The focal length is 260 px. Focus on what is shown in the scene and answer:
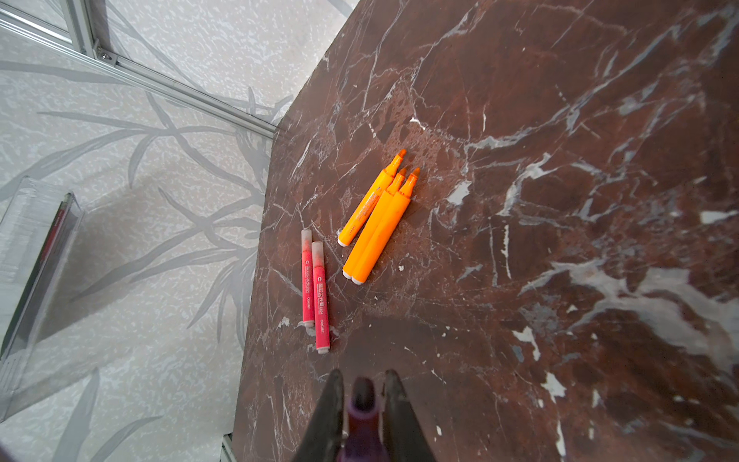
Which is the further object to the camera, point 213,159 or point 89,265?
point 213,159

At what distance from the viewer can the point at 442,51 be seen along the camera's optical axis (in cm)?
24.4

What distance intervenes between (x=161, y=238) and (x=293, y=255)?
1.168 feet

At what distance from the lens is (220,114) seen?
685 mm

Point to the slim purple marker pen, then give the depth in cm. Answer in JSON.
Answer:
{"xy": [362, 424], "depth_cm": 6.8}

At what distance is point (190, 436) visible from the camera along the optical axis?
54.5cm

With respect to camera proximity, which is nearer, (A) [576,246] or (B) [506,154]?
(A) [576,246]

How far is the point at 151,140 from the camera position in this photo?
1.970ft

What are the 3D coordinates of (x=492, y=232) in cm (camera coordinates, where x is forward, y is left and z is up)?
(17.4, -8.9, 0.0)

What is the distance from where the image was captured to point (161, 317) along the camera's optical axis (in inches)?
21.78

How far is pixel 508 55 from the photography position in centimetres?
18.9

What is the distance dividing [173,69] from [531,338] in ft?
2.641

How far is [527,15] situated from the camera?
0.599ft

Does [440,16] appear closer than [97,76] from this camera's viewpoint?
Yes

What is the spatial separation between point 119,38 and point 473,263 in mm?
777

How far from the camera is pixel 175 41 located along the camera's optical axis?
537 mm

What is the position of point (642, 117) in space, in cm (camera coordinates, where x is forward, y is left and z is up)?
(12.5, -13.6, 5.2)

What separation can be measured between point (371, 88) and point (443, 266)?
24.8 cm
